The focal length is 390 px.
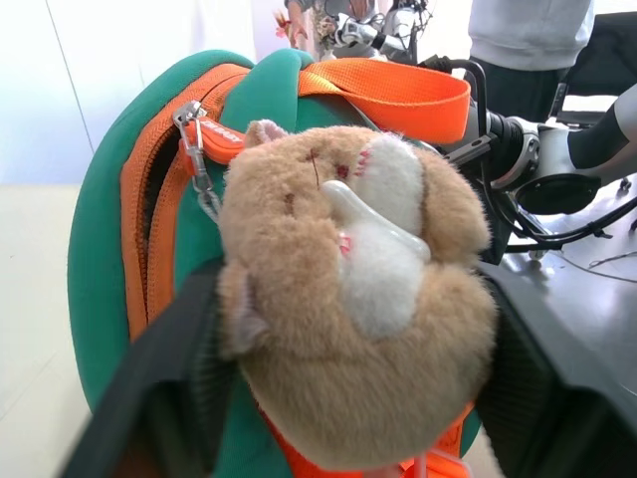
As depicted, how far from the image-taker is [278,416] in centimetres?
7.3

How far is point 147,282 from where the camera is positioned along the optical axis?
0.355ft

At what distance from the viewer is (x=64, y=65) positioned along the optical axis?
33.93 inches

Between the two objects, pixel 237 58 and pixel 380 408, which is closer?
pixel 380 408

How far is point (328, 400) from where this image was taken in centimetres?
7.0

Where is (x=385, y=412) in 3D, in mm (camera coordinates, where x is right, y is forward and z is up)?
(12, 70, -31)

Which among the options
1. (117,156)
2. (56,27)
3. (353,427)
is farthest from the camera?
(56,27)

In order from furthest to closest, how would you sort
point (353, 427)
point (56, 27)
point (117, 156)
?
point (56, 27), point (117, 156), point (353, 427)

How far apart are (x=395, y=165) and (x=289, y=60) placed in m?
0.074

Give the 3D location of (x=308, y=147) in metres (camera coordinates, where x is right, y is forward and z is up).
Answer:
(-0.002, 0.086, 0.020)

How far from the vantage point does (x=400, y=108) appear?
0.431ft

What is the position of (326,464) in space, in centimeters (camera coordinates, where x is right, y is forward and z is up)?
(0.2, 7.5, -4.3)

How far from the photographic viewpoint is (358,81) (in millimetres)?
146

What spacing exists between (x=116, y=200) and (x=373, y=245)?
0.080 metres

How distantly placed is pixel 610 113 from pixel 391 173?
13.77 inches

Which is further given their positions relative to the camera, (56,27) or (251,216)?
(56,27)

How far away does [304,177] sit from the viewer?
0.082 m

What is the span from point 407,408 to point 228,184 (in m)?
0.057

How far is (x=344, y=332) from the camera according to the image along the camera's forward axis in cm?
7.1

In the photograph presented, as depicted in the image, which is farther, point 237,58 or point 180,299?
point 237,58

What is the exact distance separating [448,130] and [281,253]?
0.092 meters

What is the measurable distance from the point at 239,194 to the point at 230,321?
2.6cm

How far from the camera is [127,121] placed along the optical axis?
122 millimetres
